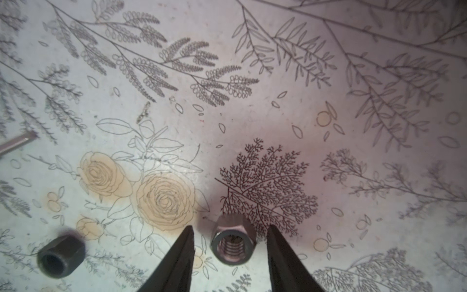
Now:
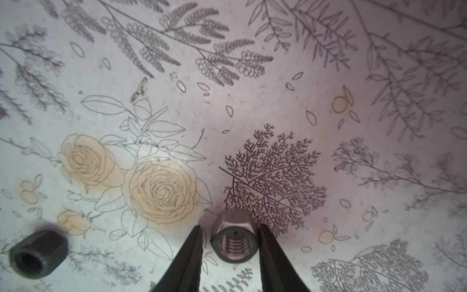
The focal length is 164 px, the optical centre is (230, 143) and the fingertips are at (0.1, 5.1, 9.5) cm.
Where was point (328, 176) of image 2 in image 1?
[318, 185]
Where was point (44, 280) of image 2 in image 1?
[65, 280]
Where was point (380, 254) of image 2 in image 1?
[377, 263]
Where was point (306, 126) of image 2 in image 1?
[293, 140]
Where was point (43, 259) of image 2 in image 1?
[65, 261]
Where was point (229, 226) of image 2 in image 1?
[225, 230]
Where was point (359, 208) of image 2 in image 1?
[351, 216]
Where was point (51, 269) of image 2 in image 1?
[71, 270]
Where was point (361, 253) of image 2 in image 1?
[357, 261]
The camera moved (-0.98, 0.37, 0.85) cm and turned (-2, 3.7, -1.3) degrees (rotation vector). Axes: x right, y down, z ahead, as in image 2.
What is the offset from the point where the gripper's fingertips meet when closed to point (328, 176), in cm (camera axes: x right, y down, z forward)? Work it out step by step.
Same point in image 1: (318, 185)
Lens distortion: small
With the camera's turn undone = (318, 185) rotated by (2, -3.7, 1.3) degrees = (303, 180)
Parallax in x = 303 - 328 = -25 px
Pixels from centre = 303 - 230 = 73 px
Depth = (focal length × move right - pixels from centre × move ahead) / parallax = (164 × (-0.98) - 73 × 0.85) / (-25) = (-160.72 - 62.05) / (-25) = -222.77 / (-25) = 8.9 cm
Right of the camera = (x - centre x) × depth / focal length = (328 - 230) × 8.9 / 164 = 5.3 cm
Down from the camera = (y - centre y) × depth / focal length = (176 - 143) × 8.9 / 164 = 1.8 cm
Offset = (right, down, depth) - fingertips = (5.3, 1.8, 8.9) - (0.1, 5.1, 9.5) = (5.2, -3.3, -0.6) cm
Between the fingers? no
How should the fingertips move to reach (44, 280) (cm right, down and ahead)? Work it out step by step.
Same point in image 1: (65, 280)
Lens distortion: small
With the camera's turn undone = (65, 280) rotated by (2, -3.7, 1.3) degrees = (44, 276)
Parallax in y = 276 - 280 = -4 px, too small to triangulate
Estimated depth ≈ 10.8 cm
Right of the camera ≈ -12.3 cm
Down from the camera ≈ 8.4 cm
Offset = (right, down, depth) - fingertips = (-12.3, 8.4, 10.8) - (0.1, 5.1, 9.5) = (-12.4, 3.3, 1.3) cm
Between the fingers? no
